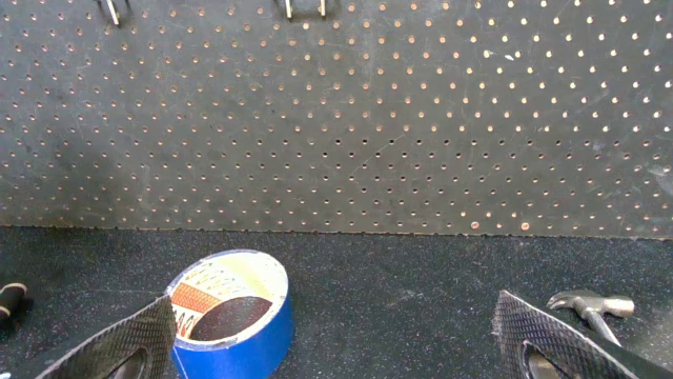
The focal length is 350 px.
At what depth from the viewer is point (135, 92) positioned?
32.5cm

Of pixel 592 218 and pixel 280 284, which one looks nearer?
pixel 280 284

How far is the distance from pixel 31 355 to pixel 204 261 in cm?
14.5

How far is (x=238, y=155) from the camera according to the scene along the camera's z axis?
34.4 cm

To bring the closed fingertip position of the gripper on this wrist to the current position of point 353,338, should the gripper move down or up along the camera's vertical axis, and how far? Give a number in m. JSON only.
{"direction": "down", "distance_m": 0.080}

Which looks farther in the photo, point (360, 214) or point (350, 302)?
point (360, 214)

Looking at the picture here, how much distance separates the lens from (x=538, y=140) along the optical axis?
1.022ft

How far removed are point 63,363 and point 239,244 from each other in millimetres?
308

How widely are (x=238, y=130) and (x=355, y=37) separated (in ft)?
0.454

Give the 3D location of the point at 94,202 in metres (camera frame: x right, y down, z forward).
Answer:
(-0.270, 0.011, 0.385)

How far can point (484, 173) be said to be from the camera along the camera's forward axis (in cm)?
33.0

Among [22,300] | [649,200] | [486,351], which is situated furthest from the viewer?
[649,200]

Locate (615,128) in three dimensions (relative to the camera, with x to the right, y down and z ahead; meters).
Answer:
(0.248, -0.056, 0.301)

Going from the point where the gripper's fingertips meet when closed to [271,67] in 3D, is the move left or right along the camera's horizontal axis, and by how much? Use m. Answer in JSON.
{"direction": "left", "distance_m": 0.056}

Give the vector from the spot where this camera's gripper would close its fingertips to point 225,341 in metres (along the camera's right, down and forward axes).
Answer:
(-0.068, 0.061, 0.113)

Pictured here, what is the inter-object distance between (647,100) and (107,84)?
482 mm

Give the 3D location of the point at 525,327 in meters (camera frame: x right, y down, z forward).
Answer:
(0.047, 0.033, 0.084)

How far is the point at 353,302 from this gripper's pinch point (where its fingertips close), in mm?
203

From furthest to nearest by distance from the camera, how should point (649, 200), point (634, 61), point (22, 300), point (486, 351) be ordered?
point (649, 200) → point (22, 300) → point (634, 61) → point (486, 351)

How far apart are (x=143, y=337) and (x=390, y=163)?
0.278 metres

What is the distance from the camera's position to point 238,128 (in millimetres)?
332

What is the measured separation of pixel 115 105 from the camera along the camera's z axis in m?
0.333

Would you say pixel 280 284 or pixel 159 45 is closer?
pixel 280 284

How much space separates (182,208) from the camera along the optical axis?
0.379 m

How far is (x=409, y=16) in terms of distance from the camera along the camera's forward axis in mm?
275

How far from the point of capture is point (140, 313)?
3.20 inches
